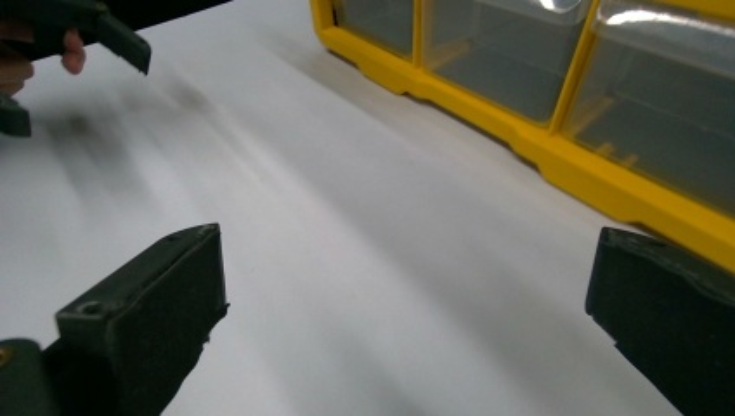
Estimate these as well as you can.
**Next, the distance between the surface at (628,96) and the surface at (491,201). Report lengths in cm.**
~8.9 centimeters.

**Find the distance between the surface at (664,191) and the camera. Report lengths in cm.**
~19.7 centimeters.

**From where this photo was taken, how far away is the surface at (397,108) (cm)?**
~31.0 centimeters.

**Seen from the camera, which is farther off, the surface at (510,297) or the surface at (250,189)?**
The surface at (250,189).

